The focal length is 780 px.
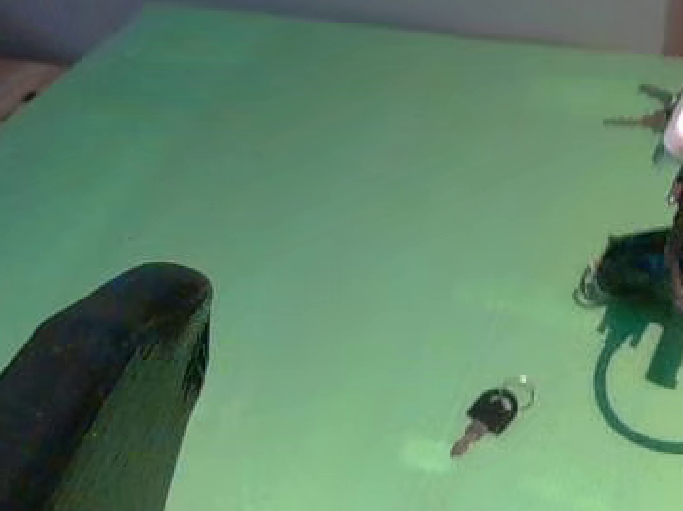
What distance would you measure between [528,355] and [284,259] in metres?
0.161

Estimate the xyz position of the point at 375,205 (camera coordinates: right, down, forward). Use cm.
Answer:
(2.3, -3.1, 49.7)

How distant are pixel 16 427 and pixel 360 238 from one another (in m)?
0.416

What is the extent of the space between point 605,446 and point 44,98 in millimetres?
523

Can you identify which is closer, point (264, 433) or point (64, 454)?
point (64, 454)

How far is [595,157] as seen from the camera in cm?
49.4

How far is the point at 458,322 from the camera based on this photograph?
0.421 m

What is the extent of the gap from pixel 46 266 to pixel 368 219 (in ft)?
0.682

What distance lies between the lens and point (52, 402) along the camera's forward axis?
0.220 feet

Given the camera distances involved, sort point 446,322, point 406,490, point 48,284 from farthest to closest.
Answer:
point 48,284
point 446,322
point 406,490

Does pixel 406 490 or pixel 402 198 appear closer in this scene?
pixel 406 490

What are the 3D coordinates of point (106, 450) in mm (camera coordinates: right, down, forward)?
(-21, 17, 71)

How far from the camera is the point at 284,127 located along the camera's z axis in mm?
572

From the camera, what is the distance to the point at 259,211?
1.681ft

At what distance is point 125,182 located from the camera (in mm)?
557

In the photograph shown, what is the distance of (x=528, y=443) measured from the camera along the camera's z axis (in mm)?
366

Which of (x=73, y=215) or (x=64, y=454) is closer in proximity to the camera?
(x=64, y=454)

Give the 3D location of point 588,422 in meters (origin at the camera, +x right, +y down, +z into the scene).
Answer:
(0.119, 0.081, 0.368)

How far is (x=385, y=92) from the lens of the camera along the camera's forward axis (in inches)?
22.86

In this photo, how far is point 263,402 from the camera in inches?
16.03

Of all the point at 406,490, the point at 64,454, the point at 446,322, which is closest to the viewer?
the point at 64,454

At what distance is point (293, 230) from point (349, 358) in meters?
0.110

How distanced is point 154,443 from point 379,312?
353 millimetres
